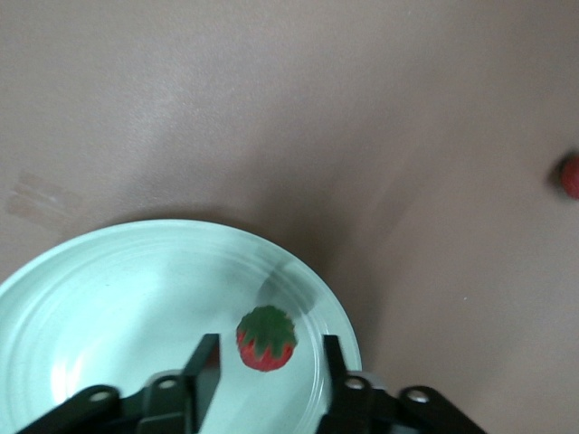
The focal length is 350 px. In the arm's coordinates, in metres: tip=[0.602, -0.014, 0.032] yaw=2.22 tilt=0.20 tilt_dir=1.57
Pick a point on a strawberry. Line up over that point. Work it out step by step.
Strawberry: at (266, 336)
Where the gripper would land: (270, 352)
Error right in the picture ≈ -0.002 m
Error up in the picture ≈ 0.006 m
Picture right, in the arm's axes = (cos(yaw), sin(yaw)) = (cos(2.22), sin(2.22)) = (-0.605, 0.797)
Picture up, in the arm's axes = (-sin(yaw), cos(yaw)) = (-0.797, -0.605)
Move = error right × picture right + error up × picture up = -0.002 × (-0.605, 0.797) + 0.006 × (-0.797, -0.605) = (-0.004, -0.005) m
Goal = tip + move = (0.602, -0.014) + (-0.004, -0.005) = (0.598, -0.019) m
Length of the move = √((-0.004)² + (-0.005)²) = 0.006 m
Lined up already (within 0.02 m)? 0.006 < 0.02, so yes
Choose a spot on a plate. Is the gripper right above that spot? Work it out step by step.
Plate: at (115, 306)
Where the gripper would land: (270, 352)
Error right in the picture ≈ -0.079 m
Error up in the picture ≈ 0.013 m
Picture right, in the arm's axes = (cos(yaw), sin(yaw)) = (cos(2.22), sin(2.22)) = (-0.605, 0.797)
Picture up, in the arm's axes = (-sin(yaw), cos(yaw)) = (-0.797, -0.605)
Move = error right × picture right + error up × picture up = -0.079 × (-0.605, 0.797) + 0.013 × (-0.797, -0.605) = (0.037, -0.071) m
Goal = tip + move = (0.602, -0.014) + (0.037, -0.071) = (0.639, -0.085) m
Length of the move = √(0.037² + (-0.071)²) = 0.080 m
Lined up (within 0.02 m)? 0.080 ≥ 0.02, so no
